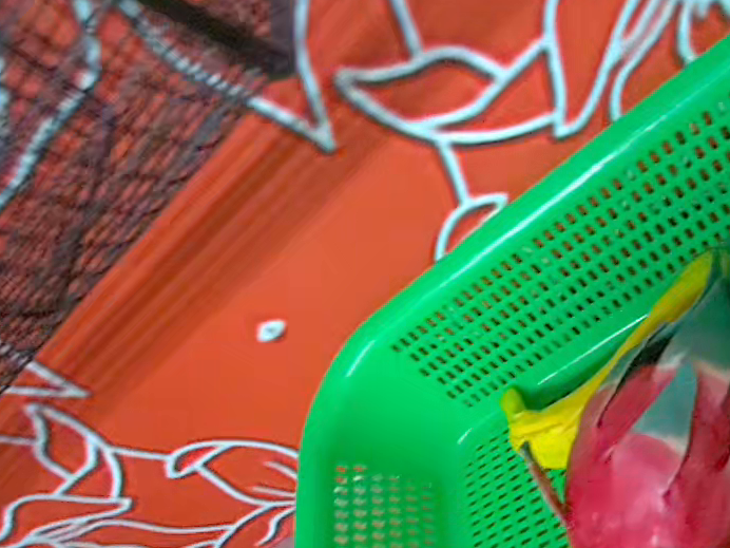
Q1. Straight-line distance, the dragon fruit at pixel x=663, y=514 to the spot at x=545, y=11, in centimetres?
A1. approx. 21.7 centimetres

Q2. Straight-line distance, the spot at x=378, y=222 to the spot at x=630, y=397, in centimetres?
A2. approx. 17.8 centimetres

Q3. Straight-line distance, the spot at x=106, y=336 to the spot at x=513, y=329, in centimetres?
A3. approx. 24.2 centimetres

